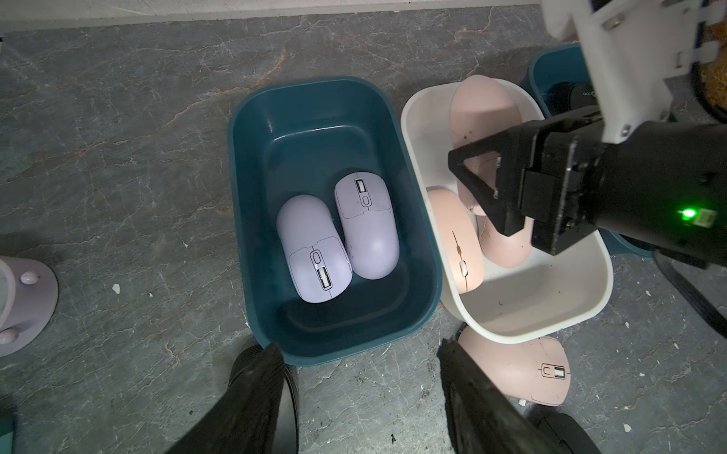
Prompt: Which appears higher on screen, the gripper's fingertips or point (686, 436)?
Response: the gripper's fingertips

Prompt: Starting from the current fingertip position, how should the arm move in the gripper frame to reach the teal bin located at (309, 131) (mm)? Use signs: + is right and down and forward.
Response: (-66, -34, +263)

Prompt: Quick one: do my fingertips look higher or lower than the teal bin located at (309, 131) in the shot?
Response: lower

